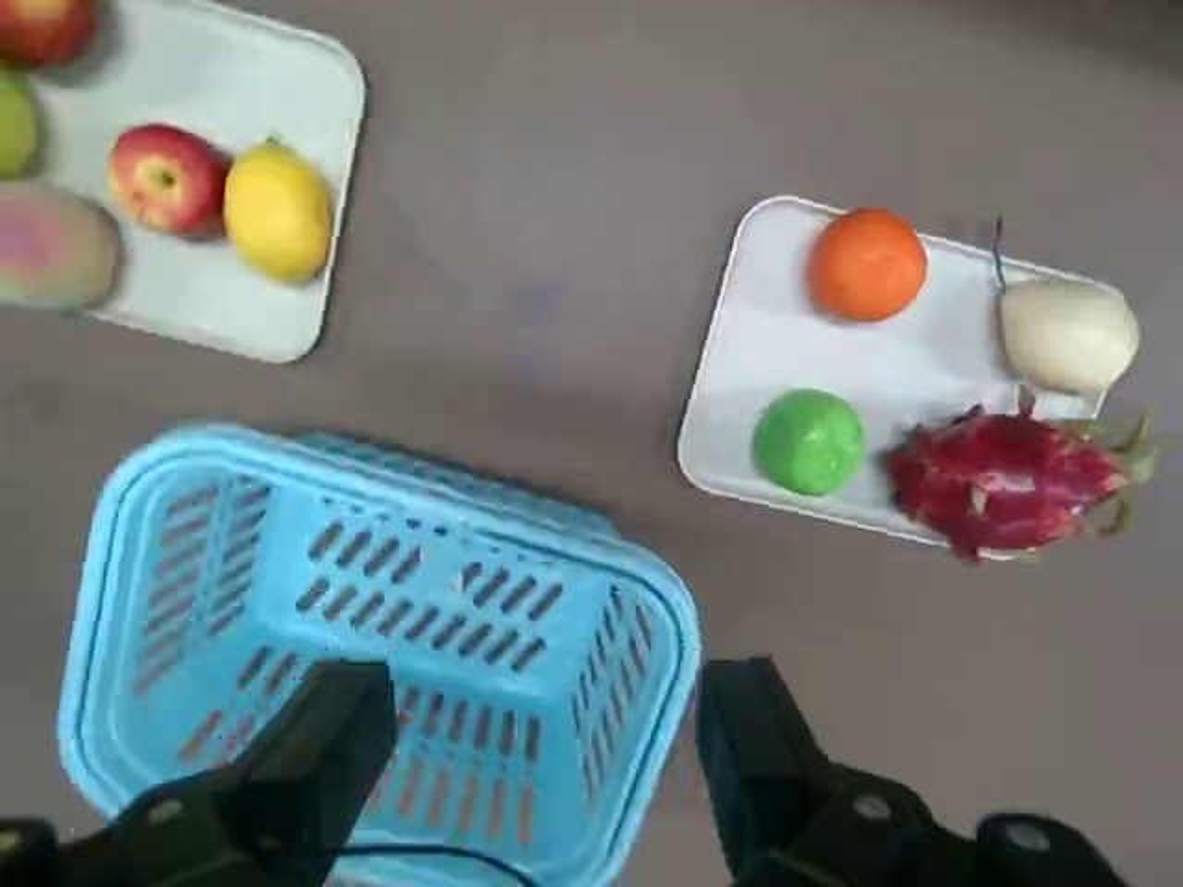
(1) To push the red apple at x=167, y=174 off the farther of the photo's left and right edges, which side of it do I poke, left or right?
(1) left
(2) right
Solution: 1
(2) If the spiky magenta fruit at x=995, y=481 and the red apple swapped places, on which side of the spiky magenta fruit at x=995, y=481 would the red apple then be in the image, left or right?
(1) left
(2) right
Solution: 2
(3) If the robot shifts sideways to the camera's right, does it go away from or toward the lemon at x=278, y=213?
(1) away from
(2) toward
Solution: 1
(4) With a barrier placed midway between the lemon and the spiky magenta fruit at x=995, y=481, which side of it in the image, left or right, would the arm reach to grab the spiky magenta fruit at x=995, y=481?
(1) left
(2) right
Solution: 2
(5) Would rotating the camera to the left push the shiny light blue plastic basket at x=252, y=555 further from the centre of view?
(1) no
(2) yes
Solution: 1
